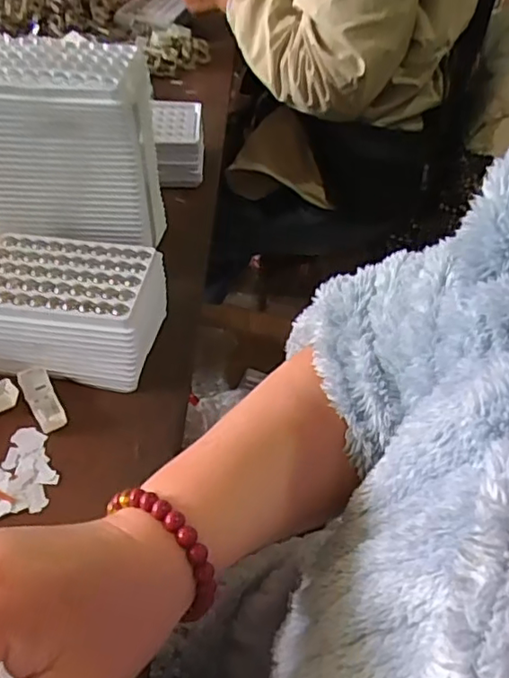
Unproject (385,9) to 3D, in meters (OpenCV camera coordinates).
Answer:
(0.167, -0.418, 0.771)

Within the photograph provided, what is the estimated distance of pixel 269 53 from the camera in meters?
0.82

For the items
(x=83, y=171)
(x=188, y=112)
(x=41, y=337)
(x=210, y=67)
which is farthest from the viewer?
(x=210, y=67)

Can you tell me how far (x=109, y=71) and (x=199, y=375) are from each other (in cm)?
80.6

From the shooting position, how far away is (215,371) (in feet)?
3.98

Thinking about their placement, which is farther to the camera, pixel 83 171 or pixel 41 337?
pixel 83 171

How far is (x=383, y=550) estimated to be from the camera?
0.23 m

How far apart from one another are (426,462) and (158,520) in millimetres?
113

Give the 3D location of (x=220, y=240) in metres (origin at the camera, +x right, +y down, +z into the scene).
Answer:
(-0.066, -0.189, 1.149)

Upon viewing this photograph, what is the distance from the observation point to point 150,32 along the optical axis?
949 mm

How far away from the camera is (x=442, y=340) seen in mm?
266

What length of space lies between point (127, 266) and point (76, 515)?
185 millimetres

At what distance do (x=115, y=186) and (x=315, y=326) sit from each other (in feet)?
0.82

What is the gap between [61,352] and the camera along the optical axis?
0.42 metres

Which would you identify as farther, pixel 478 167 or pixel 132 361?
pixel 478 167

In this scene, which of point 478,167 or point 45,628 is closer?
point 45,628

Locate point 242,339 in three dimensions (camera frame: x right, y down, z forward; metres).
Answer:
(-0.023, 0.002, 1.166)

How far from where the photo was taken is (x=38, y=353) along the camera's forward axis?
1.404ft

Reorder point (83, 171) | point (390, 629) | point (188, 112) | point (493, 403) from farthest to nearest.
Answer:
point (188, 112), point (83, 171), point (390, 629), point (493, 403)

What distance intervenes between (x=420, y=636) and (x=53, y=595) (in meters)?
0.12

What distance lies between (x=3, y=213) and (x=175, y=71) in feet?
1.64

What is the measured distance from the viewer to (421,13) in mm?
802

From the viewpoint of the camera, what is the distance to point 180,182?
2.118 feet
